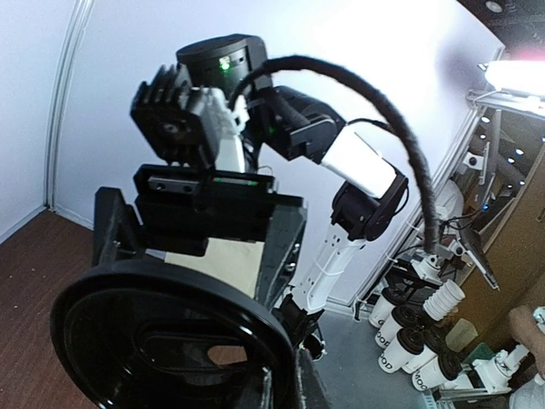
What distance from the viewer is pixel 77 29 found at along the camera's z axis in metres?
0.50

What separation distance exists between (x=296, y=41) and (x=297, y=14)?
0.218 ft

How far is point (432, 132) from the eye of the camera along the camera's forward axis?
0.65 m

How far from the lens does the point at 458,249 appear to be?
31.14 inches

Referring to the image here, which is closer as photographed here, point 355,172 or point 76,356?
point 76,356

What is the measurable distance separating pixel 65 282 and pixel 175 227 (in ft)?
1.69

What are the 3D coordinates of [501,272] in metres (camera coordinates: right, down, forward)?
(1.987, 0.530, 2.000)

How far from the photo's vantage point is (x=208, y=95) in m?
0.11

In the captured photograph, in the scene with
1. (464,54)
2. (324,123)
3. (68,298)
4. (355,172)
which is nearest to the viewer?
(68,298)

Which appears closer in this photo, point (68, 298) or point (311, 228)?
point (68, 298)

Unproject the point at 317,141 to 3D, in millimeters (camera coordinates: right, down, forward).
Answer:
(36, -69, 270)

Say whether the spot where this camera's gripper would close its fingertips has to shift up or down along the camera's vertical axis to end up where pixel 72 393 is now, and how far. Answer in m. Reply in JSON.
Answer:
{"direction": "down", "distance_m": 0.245}

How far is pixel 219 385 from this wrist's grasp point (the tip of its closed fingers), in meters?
0.03

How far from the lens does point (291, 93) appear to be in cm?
28.2

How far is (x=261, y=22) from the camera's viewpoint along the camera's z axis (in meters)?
0.54

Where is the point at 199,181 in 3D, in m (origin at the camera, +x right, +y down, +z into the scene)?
(-0.051, -0.020, 0.179)

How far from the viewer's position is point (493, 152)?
0.56 metres

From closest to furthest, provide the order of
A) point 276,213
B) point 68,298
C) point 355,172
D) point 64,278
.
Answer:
point 68,298 → point 276,213 → point 355,172 → point 64,278

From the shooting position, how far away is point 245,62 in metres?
0.20

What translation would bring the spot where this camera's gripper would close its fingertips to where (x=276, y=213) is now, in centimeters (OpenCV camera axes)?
(-0.3, -5.3, 7.0)

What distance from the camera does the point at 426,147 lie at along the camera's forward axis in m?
0.67

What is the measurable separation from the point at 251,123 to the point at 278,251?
0.525ft

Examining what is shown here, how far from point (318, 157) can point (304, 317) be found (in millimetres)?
375

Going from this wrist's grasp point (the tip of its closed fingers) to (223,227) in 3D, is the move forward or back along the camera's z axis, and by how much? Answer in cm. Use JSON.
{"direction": "forward", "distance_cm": 9.9}

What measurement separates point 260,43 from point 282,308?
1.687 feet

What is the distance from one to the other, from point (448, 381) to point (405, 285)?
693 mm

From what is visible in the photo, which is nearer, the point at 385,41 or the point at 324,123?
the point at 324,123
